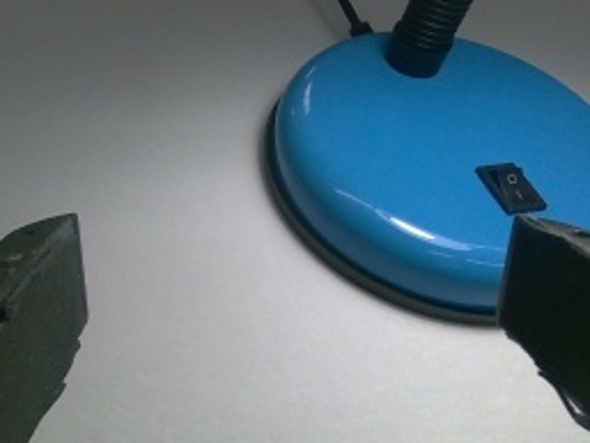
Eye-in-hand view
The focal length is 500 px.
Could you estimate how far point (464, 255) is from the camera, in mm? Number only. 159
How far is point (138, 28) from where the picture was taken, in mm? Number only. 248
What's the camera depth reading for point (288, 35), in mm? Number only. 263
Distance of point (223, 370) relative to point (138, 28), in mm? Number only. 186
